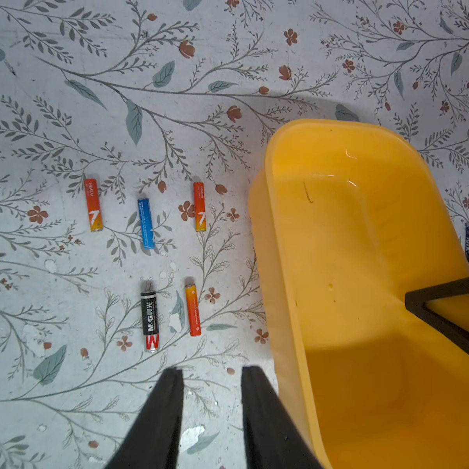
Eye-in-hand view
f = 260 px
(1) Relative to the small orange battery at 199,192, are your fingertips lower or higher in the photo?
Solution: lower
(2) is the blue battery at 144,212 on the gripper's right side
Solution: no
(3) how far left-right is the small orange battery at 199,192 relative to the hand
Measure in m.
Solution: left: 0.019 metres
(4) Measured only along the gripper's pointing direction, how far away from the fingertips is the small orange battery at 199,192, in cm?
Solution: ~17.2 centimetres
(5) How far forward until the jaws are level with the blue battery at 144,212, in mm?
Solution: ~155 millimetres
